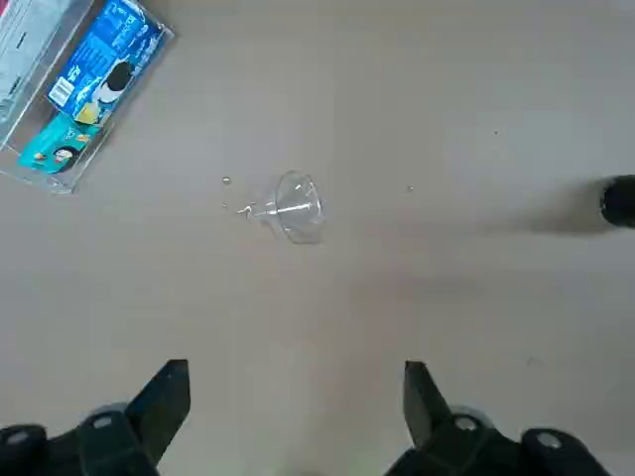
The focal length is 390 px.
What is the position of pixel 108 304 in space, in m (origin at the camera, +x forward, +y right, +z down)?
(0.665, -0.366, 0.107)

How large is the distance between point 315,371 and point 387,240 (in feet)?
0.865

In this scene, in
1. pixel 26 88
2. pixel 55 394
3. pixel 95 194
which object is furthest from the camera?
pixel 55 394

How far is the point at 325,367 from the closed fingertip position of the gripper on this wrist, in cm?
54.9

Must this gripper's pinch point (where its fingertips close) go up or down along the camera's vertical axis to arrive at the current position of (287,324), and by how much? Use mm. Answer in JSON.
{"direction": "down", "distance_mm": 90}

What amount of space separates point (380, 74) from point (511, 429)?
0.661m

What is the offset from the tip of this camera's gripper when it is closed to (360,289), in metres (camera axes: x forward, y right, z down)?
(0.499, 0.078, 0.027)

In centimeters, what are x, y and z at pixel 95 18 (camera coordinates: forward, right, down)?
(54.8, -32.1, -32.4)

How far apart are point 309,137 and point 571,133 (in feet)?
1.383

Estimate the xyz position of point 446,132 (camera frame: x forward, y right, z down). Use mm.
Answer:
(613, 204, -178)

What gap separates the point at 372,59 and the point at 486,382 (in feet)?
1.903

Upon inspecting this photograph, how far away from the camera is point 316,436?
700 millimetres

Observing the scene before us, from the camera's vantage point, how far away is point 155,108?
61.1cm

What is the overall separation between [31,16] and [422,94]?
546mm

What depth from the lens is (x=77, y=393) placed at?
69.1 centimetres

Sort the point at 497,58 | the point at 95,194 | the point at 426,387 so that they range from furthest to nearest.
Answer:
1. the point at 95,194
2. the point at 497,58
3. the point at 426,387

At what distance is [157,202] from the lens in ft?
2.086

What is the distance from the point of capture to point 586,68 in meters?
0.595

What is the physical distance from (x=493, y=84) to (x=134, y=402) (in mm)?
659

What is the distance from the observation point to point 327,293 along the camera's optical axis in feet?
2.155

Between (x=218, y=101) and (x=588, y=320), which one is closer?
(x=218, y=101)

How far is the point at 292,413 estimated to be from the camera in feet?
2.275

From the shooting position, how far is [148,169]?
0.627 meters

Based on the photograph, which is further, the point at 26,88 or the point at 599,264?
the point at 599,264

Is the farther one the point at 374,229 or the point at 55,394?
the point at 55,394

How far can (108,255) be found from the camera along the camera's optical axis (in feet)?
2.135

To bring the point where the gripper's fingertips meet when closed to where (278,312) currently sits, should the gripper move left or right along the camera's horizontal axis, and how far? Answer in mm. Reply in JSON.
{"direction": "left", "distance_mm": 62}
